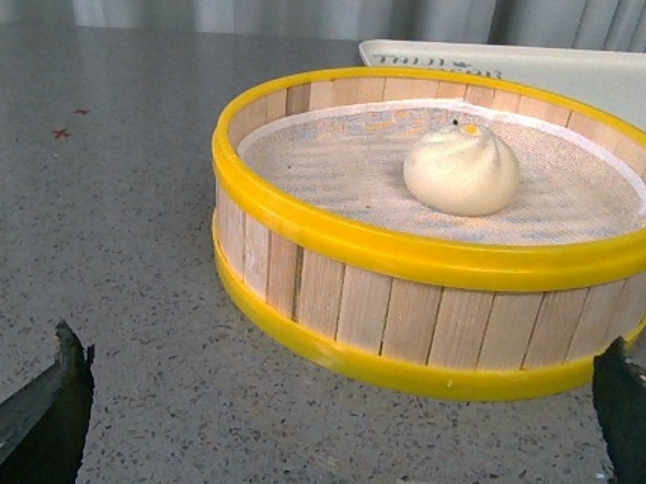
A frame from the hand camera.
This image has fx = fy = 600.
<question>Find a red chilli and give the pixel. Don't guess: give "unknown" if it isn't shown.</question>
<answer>unknown</answer>
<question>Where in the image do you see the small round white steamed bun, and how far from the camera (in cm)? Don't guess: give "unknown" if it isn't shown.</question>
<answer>column 459, row 168, 29.7 centimeters</answer>
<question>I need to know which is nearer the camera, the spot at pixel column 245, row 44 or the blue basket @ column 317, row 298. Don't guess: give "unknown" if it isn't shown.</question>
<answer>unknown</answer>
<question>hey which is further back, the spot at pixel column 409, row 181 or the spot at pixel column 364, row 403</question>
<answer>The spot at pixel column 409, row 181</answer>
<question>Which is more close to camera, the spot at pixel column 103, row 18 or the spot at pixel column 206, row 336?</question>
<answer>The spot at pixel column 206, row 336</answer>
